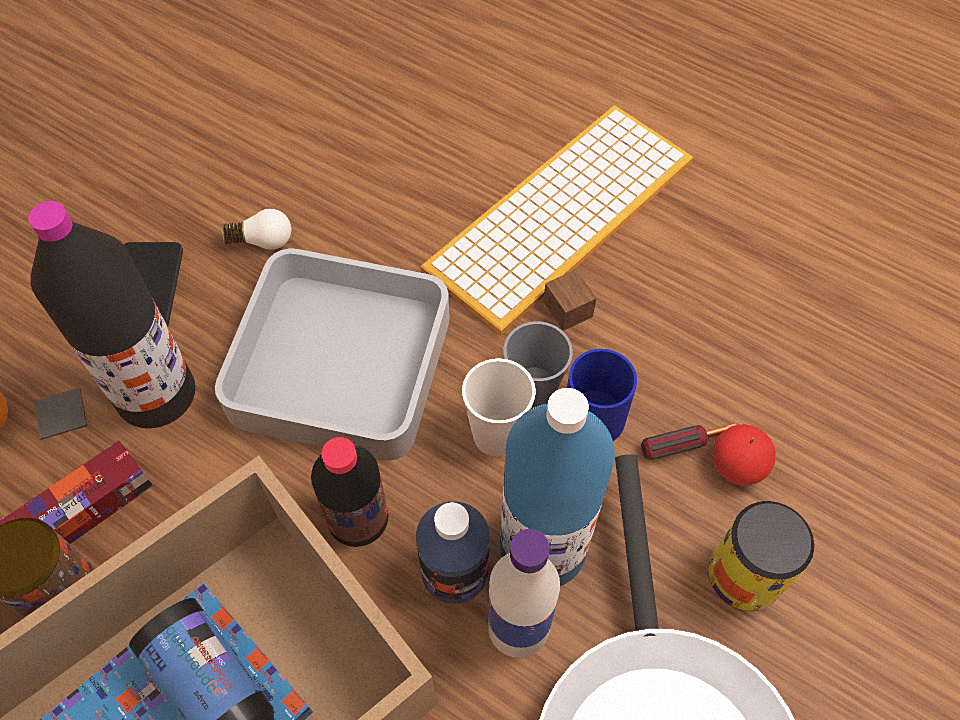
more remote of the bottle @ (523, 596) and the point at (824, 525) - The point at (824, 525)
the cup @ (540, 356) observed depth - 1066 millimetres
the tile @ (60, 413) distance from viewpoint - 1053 millimetres
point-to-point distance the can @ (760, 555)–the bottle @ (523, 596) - 229 millimetres
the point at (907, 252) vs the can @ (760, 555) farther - The point at (907, 252)
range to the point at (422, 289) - 1105 millimetres
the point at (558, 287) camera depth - 1094 millimetres
